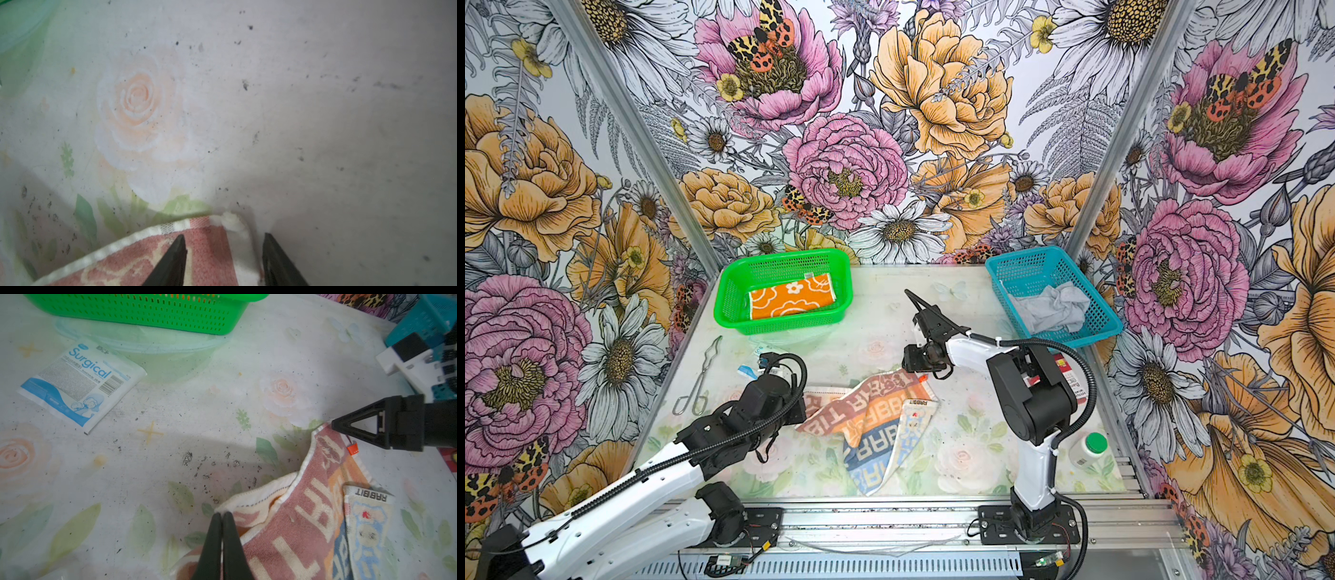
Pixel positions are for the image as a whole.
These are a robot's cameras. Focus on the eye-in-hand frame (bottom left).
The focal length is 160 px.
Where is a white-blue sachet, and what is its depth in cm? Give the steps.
Pixel: (81, 380)
Edges: (58, 357), (110, 409)
Size in the image = √((110 - 58)² + (409 - 357)²) = 74 px
Actual size ≈ 9.4 cm
Depth = focal length · actual size / size in the image = 160 · 9.4 / 74 = 20.3 cm
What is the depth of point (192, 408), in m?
0.243
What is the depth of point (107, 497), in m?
0.182
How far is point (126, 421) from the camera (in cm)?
21.2
